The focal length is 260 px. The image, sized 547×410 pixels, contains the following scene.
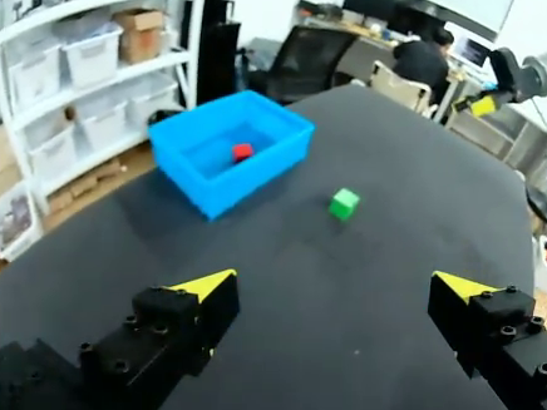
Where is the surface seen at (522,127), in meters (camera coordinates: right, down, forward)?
(2.396, -0.723, 1.646)

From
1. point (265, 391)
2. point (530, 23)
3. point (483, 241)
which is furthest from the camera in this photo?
point (530, 23)

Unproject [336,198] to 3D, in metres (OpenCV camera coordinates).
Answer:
(0.092, -0.009, 0.379)

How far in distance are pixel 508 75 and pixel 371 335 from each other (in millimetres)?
487

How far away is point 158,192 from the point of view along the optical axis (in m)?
0.38

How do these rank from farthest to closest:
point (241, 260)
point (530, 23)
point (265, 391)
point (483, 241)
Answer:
point (530, 23)
point (483, 241)
point (241, 260)
point (265, 391)

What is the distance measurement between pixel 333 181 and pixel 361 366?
30.5cm

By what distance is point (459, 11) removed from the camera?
1.80m

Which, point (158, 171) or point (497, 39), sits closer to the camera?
point (158, 171)

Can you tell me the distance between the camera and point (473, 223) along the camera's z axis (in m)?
0.41

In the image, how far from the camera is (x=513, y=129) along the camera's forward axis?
1855mm

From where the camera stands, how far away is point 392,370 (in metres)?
0.24

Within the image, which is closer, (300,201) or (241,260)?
(241,260)

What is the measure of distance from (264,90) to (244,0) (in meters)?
1.13

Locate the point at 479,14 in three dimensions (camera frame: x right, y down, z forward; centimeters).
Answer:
(213.9, -209.5, 164.9)

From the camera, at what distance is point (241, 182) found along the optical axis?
1.199ft

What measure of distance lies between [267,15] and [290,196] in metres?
2.31

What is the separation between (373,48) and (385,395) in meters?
2.82

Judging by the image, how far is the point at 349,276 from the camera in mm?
323

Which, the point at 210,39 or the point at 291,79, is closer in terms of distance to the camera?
the point at 291,79

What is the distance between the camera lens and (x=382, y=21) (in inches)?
92.33

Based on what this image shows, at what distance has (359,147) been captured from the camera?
540mm

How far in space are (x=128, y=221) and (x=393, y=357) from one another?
37.7cm
